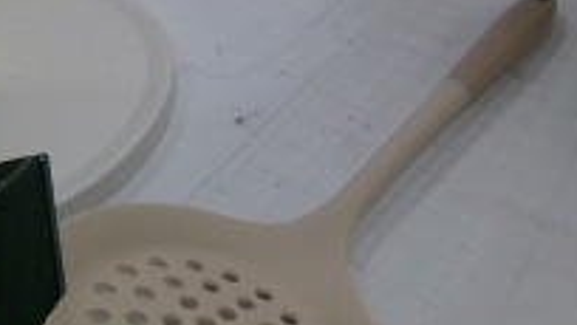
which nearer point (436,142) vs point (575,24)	point (436,142)
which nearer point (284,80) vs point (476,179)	point (476,179)
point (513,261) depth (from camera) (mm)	235
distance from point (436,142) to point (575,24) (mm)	147
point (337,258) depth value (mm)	227
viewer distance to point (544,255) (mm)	238
